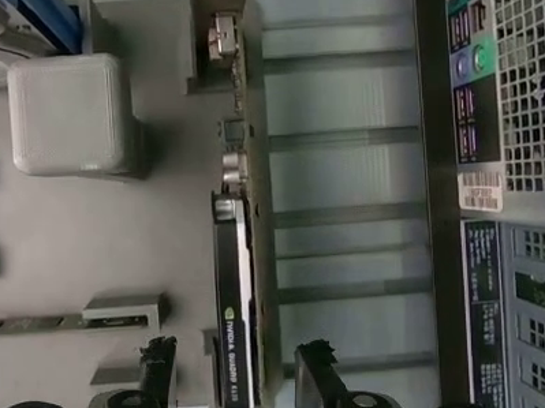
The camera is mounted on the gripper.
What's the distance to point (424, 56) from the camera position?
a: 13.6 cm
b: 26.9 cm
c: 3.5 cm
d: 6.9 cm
b
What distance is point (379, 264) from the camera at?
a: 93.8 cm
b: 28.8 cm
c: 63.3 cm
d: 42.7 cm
b
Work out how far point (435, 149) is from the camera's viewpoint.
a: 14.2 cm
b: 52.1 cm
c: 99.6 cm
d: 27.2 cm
d
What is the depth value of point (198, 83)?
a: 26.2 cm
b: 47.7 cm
a
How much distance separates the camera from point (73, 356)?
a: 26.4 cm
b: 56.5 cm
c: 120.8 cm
a
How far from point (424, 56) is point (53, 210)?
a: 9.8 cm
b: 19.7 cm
b
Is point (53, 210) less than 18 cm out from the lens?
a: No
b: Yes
a
